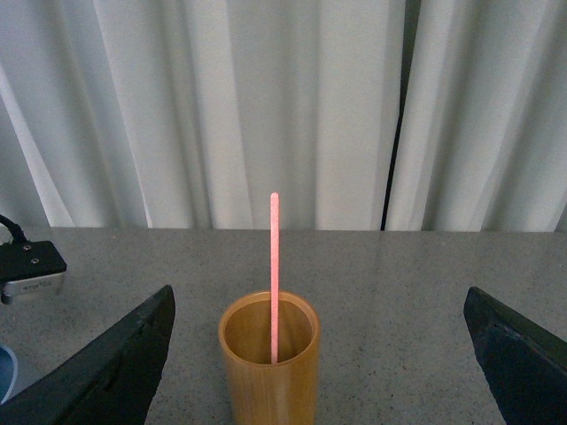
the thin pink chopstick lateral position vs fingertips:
0.6 in left
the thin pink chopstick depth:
11.6 in
